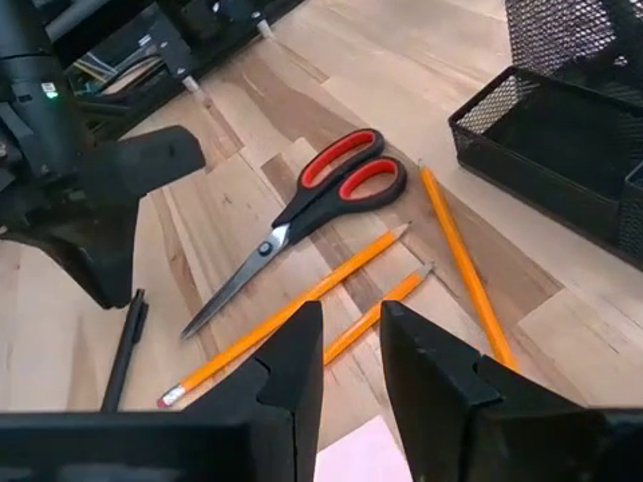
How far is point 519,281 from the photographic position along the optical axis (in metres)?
0.22

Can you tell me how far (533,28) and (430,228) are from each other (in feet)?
0.39

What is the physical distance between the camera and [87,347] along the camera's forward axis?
0.33 m

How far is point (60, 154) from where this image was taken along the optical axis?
8.44 inches

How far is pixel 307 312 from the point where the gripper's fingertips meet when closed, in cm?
1.7

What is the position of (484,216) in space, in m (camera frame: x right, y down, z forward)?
(0.093, -0.014, 0.249)

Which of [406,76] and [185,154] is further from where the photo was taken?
[406,76]

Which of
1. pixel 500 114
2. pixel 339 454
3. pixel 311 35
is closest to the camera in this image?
pixel 339 454

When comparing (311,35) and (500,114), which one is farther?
(311,35)

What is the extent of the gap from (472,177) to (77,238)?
0.24 m

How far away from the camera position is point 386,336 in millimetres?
98

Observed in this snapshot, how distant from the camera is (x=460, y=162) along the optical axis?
0.27m

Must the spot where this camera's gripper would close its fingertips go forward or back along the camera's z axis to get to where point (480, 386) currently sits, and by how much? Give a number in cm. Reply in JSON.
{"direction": "back", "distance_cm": 4.5}

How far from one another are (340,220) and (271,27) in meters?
0.33

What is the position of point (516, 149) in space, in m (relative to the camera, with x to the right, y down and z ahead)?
(0.117, -0.055, 0.261)

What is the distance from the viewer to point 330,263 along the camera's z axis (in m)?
0.28

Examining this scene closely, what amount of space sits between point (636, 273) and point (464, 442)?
18.5cm

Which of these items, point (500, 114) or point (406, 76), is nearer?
point (500, 114)

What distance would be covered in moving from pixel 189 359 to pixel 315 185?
145 mm

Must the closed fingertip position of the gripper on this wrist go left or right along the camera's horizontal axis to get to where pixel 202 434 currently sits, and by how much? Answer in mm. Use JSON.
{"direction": "left", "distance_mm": 19}

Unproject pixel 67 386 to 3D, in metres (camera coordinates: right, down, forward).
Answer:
(-0.186, 0.106, 0.314)

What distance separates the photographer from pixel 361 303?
0.25 metres

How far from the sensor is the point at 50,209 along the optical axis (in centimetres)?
24.1

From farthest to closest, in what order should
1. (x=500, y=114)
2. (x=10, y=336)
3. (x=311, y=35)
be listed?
1. (x=311, y=35)
2. (x=10, y=336)
3. (x=500, y=114)

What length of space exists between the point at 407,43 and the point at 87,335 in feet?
1.18

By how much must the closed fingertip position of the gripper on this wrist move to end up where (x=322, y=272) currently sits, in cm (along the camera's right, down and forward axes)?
(-0.9, 0.1, 16.6)

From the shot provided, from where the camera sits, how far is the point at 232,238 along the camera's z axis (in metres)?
0.33
